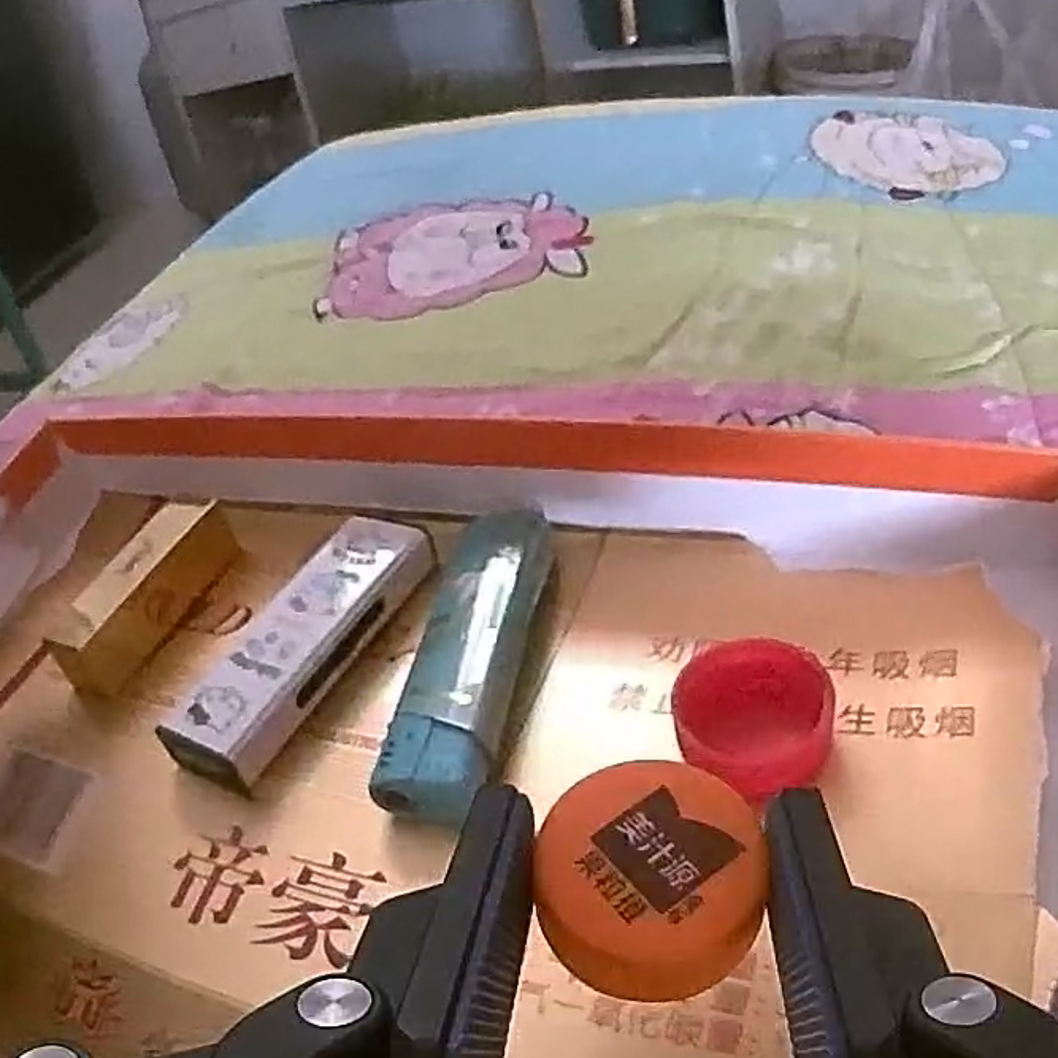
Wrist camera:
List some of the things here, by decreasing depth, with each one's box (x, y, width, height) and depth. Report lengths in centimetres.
1. yellow small box: [44, 503, 194, 193], 21.6 cm
2. white small box: [157, 519, 278, 271], 20.0 cm
3. red bottle cap: [671, 638, 165, 165], 18.2 cm
4. teal plastic packet: [370, 508, 184, 317], 18.1 cm

